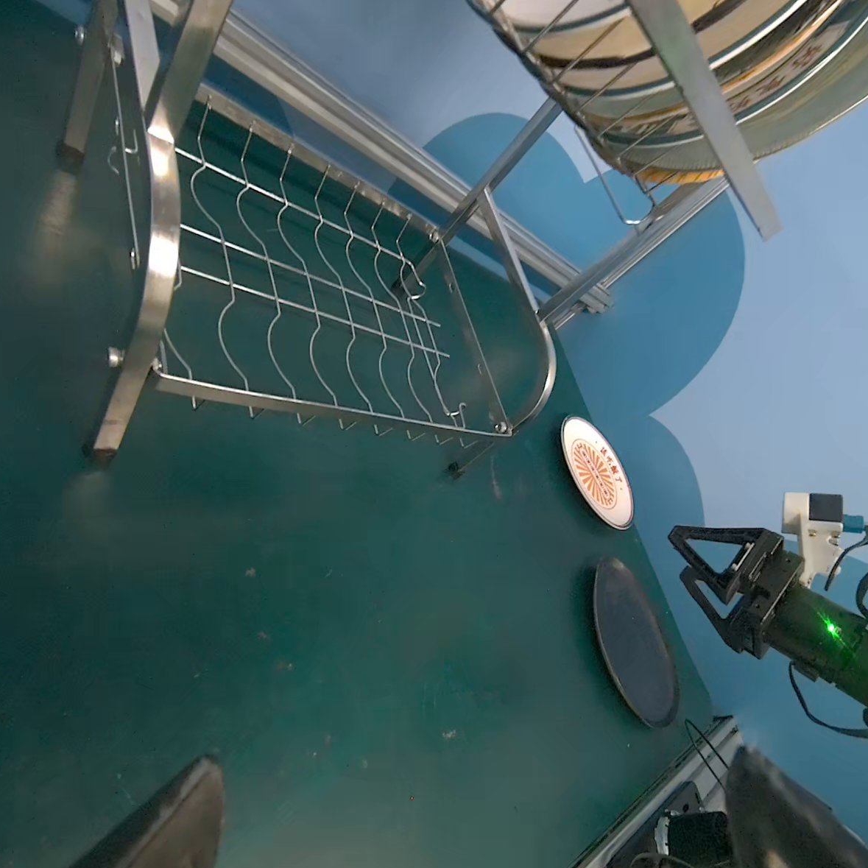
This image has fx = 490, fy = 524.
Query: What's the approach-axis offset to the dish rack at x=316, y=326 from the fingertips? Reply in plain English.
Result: The along-axis distance from the fingertips to the dish rack at x=316, y=326 works out to 38.8 centimetres.
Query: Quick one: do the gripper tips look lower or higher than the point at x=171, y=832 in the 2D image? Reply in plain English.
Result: In the 2D image, the gripper tips appear higher than the point at x=171, y=832.
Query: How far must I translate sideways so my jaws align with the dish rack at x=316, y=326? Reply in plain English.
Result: For the fingers to line up with the dish rack at x=316, y=326, the hand should shift 14.3 centimetres to the left.
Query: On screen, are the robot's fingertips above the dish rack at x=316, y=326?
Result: No.
